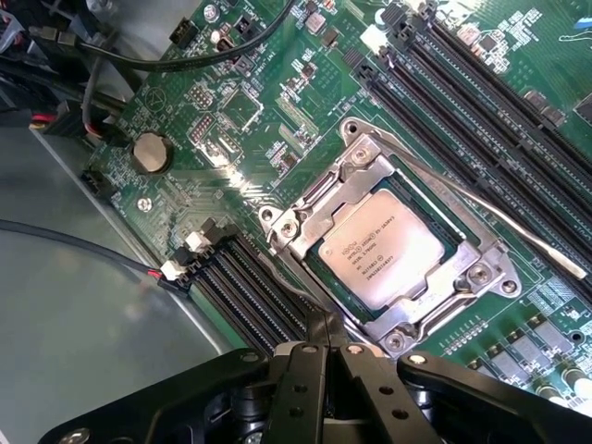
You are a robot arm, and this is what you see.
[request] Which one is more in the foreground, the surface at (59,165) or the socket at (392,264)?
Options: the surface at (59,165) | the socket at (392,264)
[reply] the socket at (392,264)
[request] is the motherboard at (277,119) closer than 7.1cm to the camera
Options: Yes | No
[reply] No
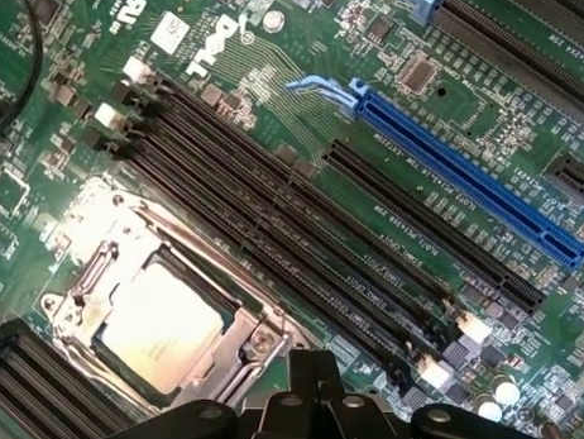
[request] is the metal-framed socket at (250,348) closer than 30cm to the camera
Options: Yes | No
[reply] Yes
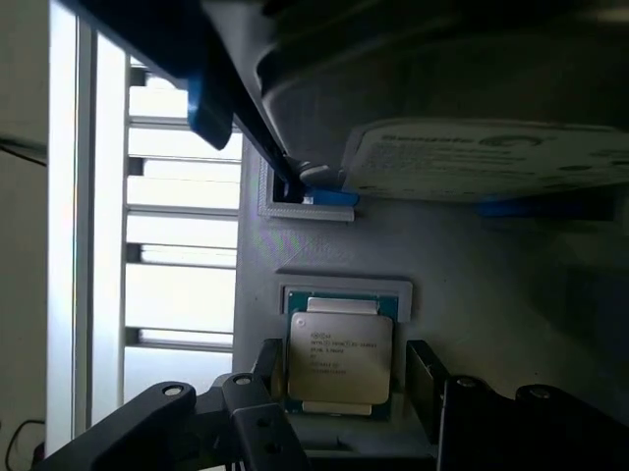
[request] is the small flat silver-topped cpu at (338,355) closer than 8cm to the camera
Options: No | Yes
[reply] No
